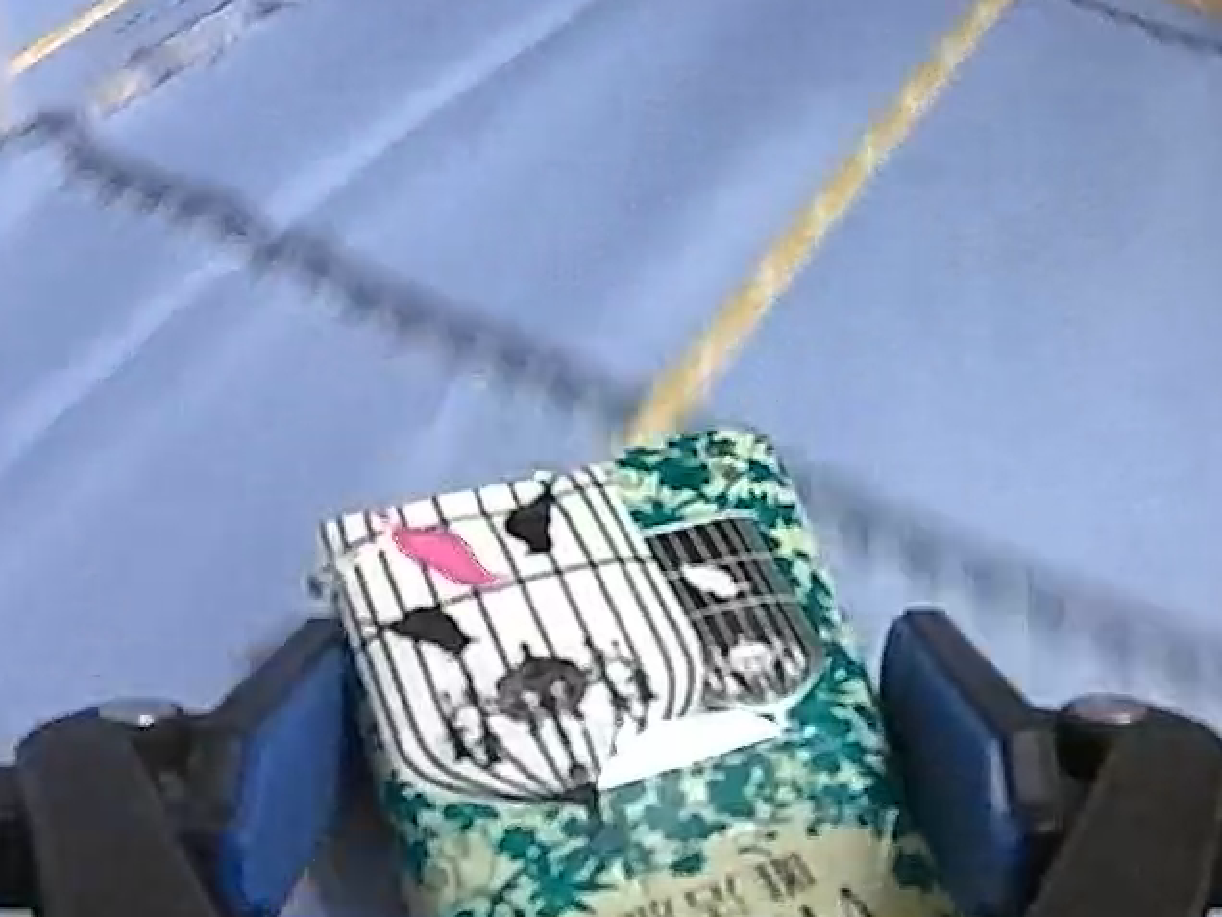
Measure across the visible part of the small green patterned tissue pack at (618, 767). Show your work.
Actual span: about 4.3 cm
Opposite edges: (396, 831), (872, 695)
Span in the image = sqrt((872 - 396)^2 + (831 - 695)^2) = 495 px
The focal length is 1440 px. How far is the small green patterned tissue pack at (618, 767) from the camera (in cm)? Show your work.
Depth = focal length * actual span / span in the image = 1440 * 4.3 / 495 = 12.5 cm
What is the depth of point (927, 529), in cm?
19.1
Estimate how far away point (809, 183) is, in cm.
24.8
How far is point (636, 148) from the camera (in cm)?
25.4
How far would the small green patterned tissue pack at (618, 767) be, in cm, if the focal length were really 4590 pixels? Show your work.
Depth = focal length * actual span / span in the image = 4590 * 4.3 / 495 = 39.9 cm
